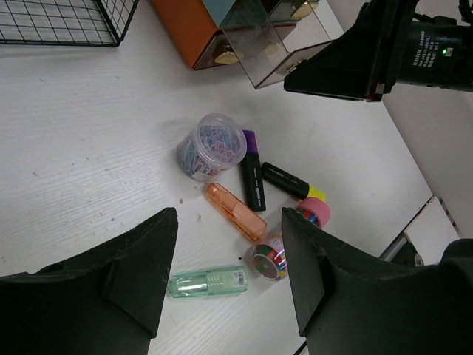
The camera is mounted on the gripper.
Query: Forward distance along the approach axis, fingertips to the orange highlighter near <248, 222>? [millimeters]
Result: around 91 mm
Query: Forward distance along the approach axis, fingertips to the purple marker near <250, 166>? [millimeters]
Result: around 158 mm
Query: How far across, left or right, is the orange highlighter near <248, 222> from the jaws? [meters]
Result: 0.018 m to the right
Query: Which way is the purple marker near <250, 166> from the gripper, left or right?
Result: right
